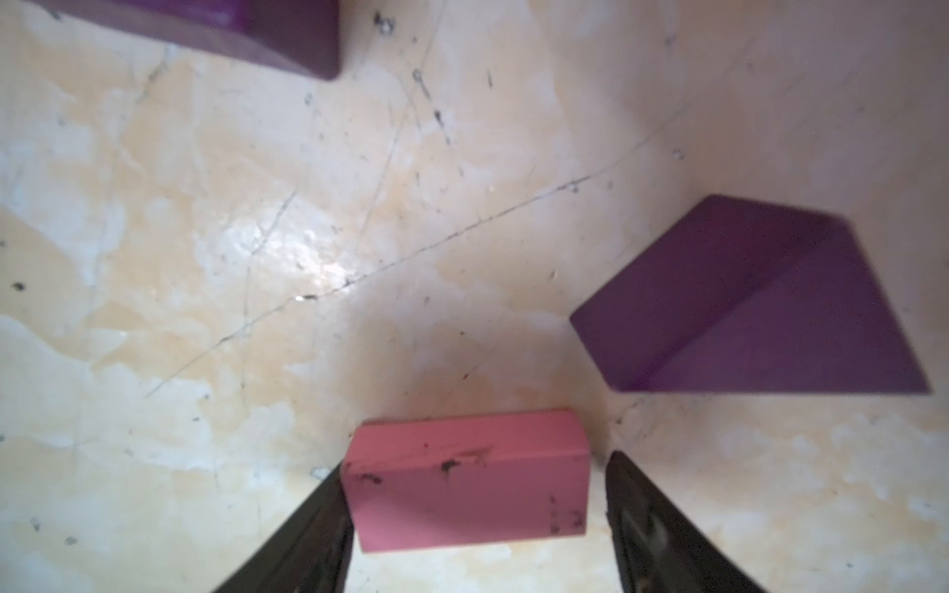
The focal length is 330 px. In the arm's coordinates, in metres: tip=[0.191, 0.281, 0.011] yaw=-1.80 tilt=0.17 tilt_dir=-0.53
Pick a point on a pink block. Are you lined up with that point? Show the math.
Pink block: pixel (465, 480)
Going straight down, the gripper lands at: (476, 483)
Gap right in the picture ≈ -0.002 m
Gap up in the picture ≈ 0.015 m
Picture right, in the arm's axes = (cos(yaw), sin(yaw)) = (cos(-1.80), sin(-1.80)) = (-0.227, -0.974)
Picture up, in the arm's axes = (-sin(yaw), cos(yaw)) = (0.974, -0.227)
Move = gap right × picture right + gap up × picture up = -0.002 × (-0.227, -0.974) + 0.015 × (0.974, -0.227) = (0.015, -0.001) m
Goal = tip + move = (0.191, 0.281) + (0.015, -0.001) = (0.206, 0.280) m
Length of the move = √(0.015² + (-0.001)²) = 0.015 m
Lined up (within 0.02 m)? 0.015 < 0.02, so yes
